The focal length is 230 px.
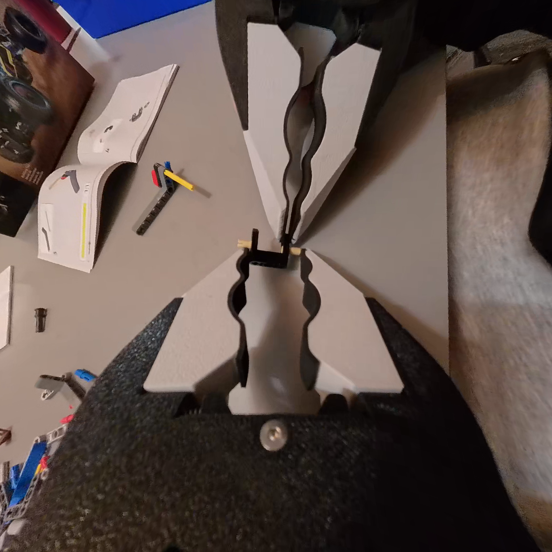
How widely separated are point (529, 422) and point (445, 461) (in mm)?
162

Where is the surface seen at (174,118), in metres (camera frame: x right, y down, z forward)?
(-0.111, -0.172, 0.253)

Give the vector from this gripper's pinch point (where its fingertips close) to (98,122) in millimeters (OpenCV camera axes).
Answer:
(-227, -183, 144)

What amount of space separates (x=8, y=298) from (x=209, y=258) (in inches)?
10.52

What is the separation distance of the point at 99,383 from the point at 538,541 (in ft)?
0.825

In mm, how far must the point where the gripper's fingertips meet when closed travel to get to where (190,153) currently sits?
154

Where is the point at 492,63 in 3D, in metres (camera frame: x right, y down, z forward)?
(0.363, -0.357, 0.389)

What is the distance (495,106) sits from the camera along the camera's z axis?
0.633 feet

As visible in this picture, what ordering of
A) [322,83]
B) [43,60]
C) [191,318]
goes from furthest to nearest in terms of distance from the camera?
[43,60]
[322,83]
[191,318]

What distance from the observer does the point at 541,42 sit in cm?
38.4

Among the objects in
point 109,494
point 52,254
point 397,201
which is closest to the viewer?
point 109,494

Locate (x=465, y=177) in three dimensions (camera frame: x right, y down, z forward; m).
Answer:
(0.158, -0.082, 0.194)

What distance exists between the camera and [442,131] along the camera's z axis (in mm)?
147

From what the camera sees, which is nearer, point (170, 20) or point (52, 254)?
point (52, 254)

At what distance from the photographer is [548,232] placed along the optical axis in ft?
0.452

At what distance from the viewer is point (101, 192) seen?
0.744 feet

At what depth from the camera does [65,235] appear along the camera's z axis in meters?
0.244

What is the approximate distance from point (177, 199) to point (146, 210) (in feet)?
0.097

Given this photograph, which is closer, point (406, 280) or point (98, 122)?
point (406, 280)

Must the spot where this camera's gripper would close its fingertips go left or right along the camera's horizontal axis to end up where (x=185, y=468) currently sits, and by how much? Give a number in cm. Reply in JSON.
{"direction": "left", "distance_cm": 1.8}

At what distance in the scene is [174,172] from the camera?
228 millimetres

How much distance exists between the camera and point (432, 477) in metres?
0.044

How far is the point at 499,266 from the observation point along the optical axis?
0.169 metres

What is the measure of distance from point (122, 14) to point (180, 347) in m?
0.532

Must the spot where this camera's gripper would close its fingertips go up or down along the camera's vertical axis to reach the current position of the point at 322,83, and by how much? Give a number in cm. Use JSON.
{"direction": "up", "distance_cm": 7.9}

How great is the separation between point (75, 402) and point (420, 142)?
0.308 metres

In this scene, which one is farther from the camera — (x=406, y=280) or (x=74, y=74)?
(x=74, y=74)
